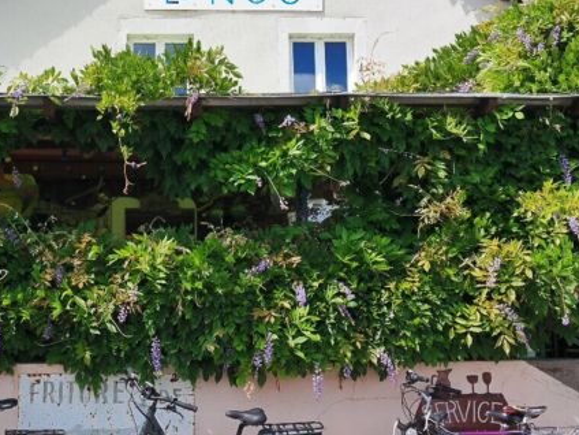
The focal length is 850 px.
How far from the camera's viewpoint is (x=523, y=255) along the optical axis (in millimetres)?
6577

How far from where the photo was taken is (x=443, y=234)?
264 inches

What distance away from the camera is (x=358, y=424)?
22.1 ft

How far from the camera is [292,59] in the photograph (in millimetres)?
11854

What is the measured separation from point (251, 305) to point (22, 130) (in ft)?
7.25

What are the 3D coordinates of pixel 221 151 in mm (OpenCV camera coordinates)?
(-532, -520, 6596)

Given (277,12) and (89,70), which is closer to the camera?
(89,70)

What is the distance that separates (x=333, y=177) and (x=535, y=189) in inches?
64.9

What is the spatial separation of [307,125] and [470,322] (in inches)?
75.5

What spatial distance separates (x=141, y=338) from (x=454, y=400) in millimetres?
2468

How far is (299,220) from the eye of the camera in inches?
280

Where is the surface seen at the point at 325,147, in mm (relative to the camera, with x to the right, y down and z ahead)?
(271, -542, 6527)

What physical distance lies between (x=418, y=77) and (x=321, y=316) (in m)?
2.30

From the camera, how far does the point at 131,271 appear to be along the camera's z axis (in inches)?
243

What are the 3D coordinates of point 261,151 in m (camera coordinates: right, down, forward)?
(-0.22, -0.51, 6.52)

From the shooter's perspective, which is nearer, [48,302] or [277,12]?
[48,302]

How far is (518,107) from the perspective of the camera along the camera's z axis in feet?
22.5

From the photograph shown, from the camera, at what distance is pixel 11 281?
20.1 ft

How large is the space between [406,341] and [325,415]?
86 centimetres

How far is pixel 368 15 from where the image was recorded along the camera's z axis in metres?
12.0
